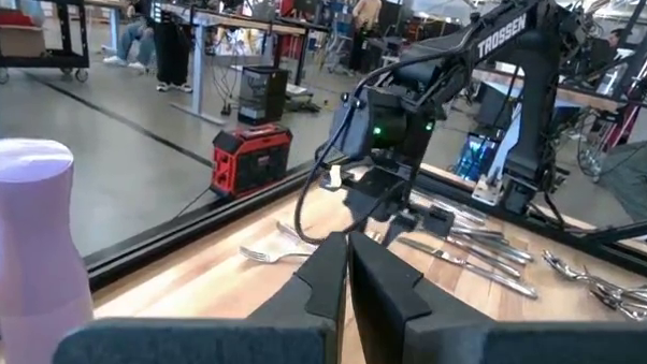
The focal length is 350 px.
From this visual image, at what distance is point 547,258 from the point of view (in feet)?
1.966

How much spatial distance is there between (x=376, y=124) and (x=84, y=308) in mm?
303

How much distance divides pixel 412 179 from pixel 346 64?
207.48 inches

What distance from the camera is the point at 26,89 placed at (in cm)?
331.4

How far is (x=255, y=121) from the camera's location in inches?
142.33

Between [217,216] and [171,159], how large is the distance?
2.221m

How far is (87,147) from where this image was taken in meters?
2.448

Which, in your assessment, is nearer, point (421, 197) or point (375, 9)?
point (421, 197)

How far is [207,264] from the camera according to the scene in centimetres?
44.4

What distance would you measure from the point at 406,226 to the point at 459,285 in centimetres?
14.2

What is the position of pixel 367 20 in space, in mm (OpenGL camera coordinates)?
(616, 2289, -4970)

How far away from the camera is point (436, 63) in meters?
0.387

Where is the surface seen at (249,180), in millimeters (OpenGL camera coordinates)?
(-453, 6, -2135)

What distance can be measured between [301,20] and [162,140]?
7.221ft

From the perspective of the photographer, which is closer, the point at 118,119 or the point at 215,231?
the point at 215,231

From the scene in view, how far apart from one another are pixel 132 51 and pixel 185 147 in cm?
279.1

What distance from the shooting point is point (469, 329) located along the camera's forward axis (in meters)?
0.041

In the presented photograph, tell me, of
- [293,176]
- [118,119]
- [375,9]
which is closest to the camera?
[293,176]

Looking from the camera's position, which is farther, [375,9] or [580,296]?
[375,9]

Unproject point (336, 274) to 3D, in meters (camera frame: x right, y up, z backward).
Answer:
(0.003, -0.020, -0.074)

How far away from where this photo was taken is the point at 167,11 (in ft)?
11.362

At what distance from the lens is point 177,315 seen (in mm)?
364

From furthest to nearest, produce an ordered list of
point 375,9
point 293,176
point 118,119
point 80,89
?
point 375,9 → point 80,89 → point 118,119 → point 293,176
